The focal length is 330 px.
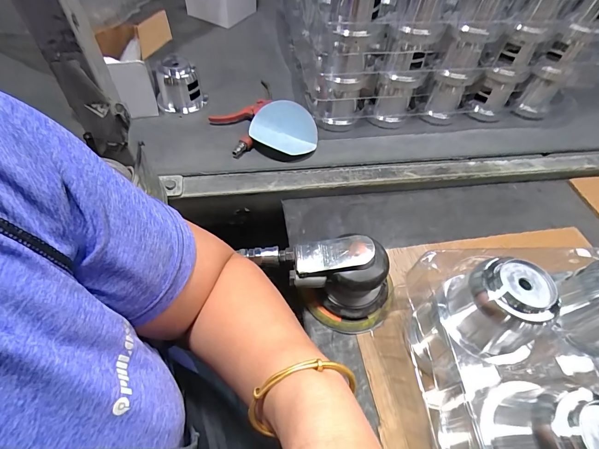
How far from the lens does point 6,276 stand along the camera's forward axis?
137mm

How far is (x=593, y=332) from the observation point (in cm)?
30.8

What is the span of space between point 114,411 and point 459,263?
12.88 inches

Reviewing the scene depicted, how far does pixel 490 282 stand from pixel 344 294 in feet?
0.517

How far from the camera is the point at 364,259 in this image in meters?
0.354

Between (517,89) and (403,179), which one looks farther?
(517,89)

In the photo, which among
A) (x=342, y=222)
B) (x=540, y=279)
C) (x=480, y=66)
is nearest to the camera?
(x=540, y=279)

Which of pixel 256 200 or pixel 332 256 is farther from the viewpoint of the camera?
pixel 256 200

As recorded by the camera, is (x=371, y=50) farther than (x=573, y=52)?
No

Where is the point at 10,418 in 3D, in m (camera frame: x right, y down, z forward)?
(-0.120, 0.081, 0.138)

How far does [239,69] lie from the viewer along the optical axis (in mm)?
768

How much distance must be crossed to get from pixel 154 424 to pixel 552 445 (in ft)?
0.845

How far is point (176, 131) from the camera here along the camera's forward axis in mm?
594

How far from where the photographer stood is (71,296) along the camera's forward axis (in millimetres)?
159

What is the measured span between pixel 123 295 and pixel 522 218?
1.926ft

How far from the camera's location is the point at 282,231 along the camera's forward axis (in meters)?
0.578

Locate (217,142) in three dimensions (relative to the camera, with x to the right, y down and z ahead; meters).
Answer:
(-0.145, -0.145, 0.590)

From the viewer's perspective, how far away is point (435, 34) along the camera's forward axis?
515 millimetres

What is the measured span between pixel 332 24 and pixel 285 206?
269 millimetres

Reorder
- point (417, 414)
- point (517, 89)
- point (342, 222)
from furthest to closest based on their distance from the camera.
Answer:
point (517, 89) > point (342, 222) > point (417, 414)

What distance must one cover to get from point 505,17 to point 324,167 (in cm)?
37.2

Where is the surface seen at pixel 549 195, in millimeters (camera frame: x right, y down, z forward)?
(431, -51, 575)

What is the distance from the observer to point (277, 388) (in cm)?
18.0
